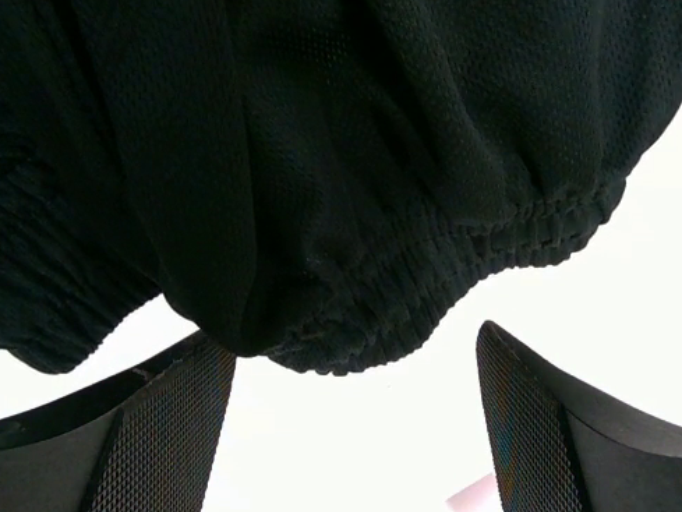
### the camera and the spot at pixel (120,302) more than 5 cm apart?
Yes.

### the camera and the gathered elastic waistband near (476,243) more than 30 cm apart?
No.

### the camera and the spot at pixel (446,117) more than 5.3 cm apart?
Yes.

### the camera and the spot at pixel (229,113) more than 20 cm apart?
No.

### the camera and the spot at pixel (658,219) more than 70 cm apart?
No.

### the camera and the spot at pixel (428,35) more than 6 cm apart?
Yes.

